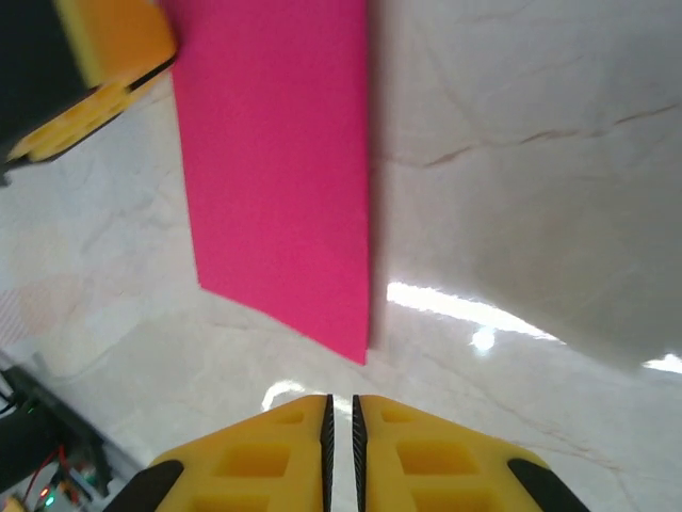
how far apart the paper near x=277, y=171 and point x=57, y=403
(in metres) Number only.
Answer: 0.409
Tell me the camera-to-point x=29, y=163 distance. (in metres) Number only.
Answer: 0.144
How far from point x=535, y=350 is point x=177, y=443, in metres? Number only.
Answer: 0.239
